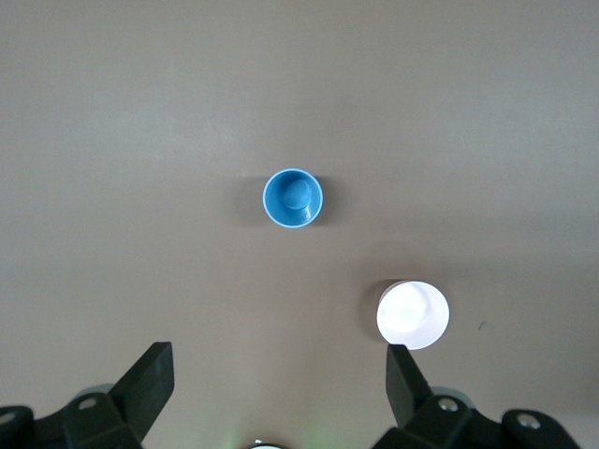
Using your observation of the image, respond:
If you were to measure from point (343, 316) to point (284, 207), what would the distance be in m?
0.221

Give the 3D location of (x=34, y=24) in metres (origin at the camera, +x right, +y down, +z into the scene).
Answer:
(-0.425, -0.323, 0.572)

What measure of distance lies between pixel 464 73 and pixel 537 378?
55.6 centimetres

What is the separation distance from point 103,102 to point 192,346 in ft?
1.458

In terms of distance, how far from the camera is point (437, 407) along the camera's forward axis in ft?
0.339

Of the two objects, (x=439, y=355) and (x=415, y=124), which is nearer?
(x=415, y=124)

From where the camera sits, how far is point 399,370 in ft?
0.419

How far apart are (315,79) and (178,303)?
448 mm

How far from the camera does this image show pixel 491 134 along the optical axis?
59.0 cm

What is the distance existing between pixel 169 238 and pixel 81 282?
7.18 inches

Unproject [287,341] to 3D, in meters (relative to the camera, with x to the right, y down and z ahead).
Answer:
(-0.026, 0.204, 0.652)

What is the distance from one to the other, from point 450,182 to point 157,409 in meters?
0.575

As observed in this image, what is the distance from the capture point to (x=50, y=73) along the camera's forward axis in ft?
1.914

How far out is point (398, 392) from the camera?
0.131 metres

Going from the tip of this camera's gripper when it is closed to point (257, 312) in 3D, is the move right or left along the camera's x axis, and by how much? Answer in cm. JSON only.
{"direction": "left", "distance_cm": 6.9}

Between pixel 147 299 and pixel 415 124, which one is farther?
pixel 147 299

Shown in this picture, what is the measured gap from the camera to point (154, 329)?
2.137 ft

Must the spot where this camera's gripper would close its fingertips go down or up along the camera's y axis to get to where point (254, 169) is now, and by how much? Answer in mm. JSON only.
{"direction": "up", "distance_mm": 160}

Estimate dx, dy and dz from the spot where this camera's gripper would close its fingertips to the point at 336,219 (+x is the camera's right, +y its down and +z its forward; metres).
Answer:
(0.068, -0.078, 0.452)

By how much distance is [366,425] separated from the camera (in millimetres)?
676

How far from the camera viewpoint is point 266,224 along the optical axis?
0.619 metres

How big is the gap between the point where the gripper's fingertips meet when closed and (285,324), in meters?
0.494

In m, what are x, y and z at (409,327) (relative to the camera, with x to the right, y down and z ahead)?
(0.188, 0.174, 0.635)

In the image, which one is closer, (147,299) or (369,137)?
(369,137)

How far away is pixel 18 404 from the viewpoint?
0.678m
